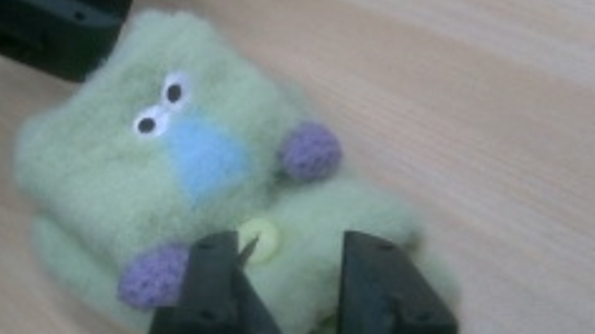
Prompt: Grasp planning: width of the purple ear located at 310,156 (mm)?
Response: About 15 mm.

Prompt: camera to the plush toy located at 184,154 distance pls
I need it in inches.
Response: About 5.5 in.

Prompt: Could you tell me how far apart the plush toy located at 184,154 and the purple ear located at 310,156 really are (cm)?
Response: About 3.2 cm.

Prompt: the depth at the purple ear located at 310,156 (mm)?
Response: About 137 mm.

